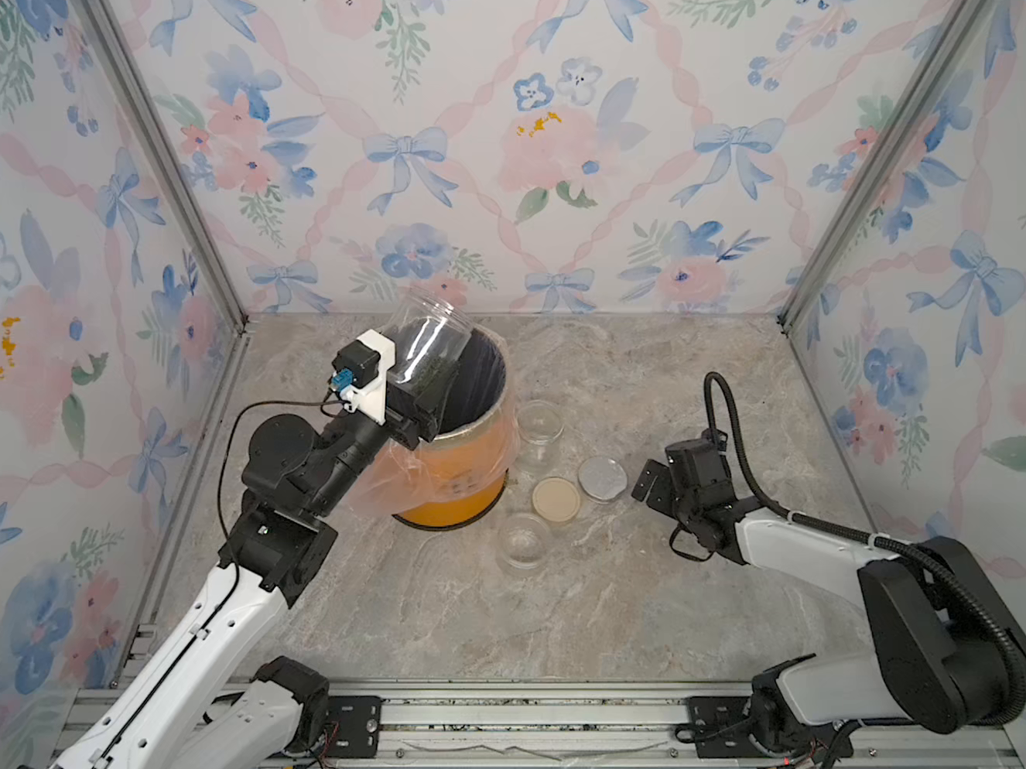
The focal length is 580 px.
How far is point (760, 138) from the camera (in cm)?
96.9
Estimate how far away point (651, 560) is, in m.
0.906
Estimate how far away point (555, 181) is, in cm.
103.3
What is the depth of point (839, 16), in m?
0.829
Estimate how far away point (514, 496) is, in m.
0.974
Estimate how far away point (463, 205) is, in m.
1.067
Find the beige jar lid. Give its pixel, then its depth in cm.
(555, 500), 95.4 cm
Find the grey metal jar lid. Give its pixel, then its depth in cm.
(602, 479), 99.0 cm
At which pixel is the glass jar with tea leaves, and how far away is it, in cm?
(540, 424), 94.2 cm
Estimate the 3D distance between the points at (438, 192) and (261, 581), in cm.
76.3
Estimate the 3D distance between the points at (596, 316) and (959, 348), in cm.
61.7
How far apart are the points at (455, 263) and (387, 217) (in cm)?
16.5
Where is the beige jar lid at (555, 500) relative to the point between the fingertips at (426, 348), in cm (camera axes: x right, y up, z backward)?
18.3, -23.5, -31.8
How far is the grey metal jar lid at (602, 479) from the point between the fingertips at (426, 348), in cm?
48.9
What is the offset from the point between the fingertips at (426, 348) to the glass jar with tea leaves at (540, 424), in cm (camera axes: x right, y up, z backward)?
15.7, -10.8, -30.5
